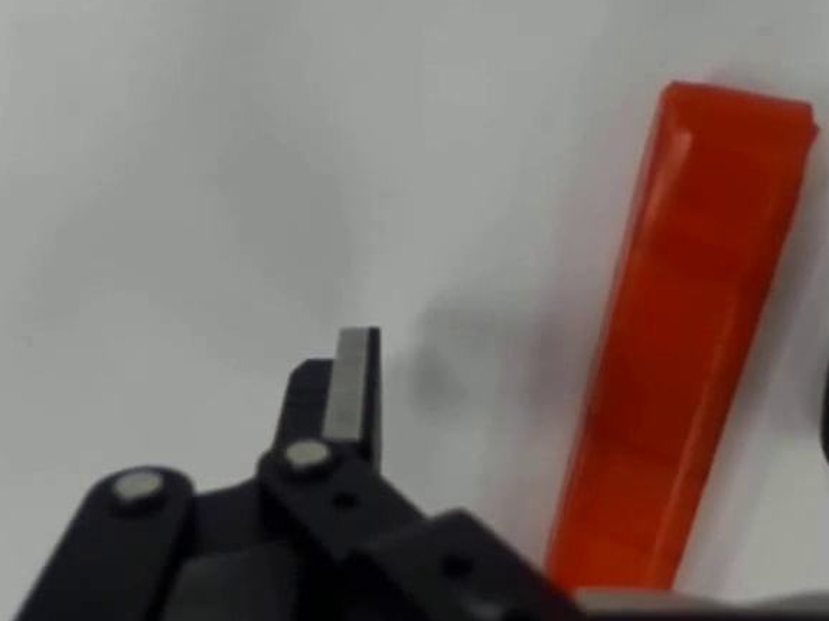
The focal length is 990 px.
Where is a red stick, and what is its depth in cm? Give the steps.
Position in the image: (692, 326)
Opposite edges: (604, 324), (749, 361)
Size in pixels = √((749 - 604)² + (361 - 324)²) = 150 px
Physical size ≈ 2.2 cm
Distance = focal length · physical size / size in pixels = 990 · 2.2 / 150 = 14.5 cm
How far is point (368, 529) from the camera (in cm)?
10.4
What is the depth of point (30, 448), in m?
0.193
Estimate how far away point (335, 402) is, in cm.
13.4
